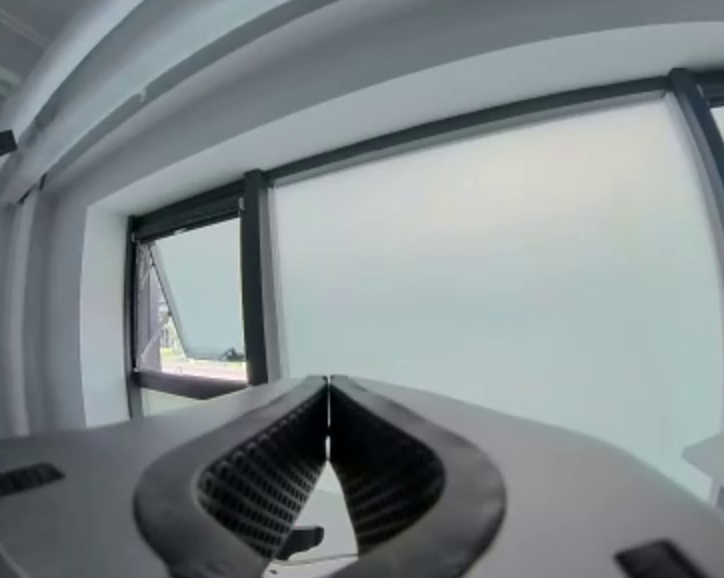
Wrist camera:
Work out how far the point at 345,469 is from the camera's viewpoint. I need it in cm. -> 10.9 cm.
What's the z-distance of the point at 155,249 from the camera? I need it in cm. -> 144.0 cm.
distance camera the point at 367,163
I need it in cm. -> 103.2 cm.
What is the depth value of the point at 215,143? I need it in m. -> 0.837 m.
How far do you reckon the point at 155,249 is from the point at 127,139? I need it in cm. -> 63.3 cm.
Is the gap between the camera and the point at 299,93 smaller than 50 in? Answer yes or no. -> Yes.
